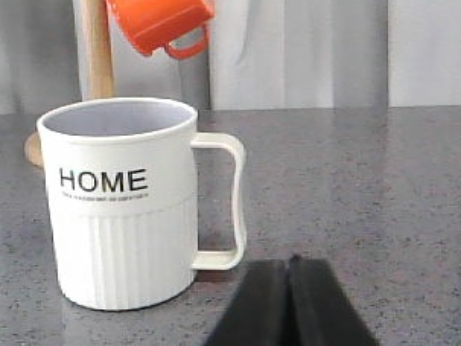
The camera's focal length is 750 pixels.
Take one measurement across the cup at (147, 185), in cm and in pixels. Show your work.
Actual size ≈ 11.9 cm
Endpoints: (135, 98), (164, 302)
Apparent size = sqrt((164 - 135)^2 + (302 - 98)^2) = 206 px
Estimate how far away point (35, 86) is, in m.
0.793
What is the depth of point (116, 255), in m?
0.381
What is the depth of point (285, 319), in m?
0.093
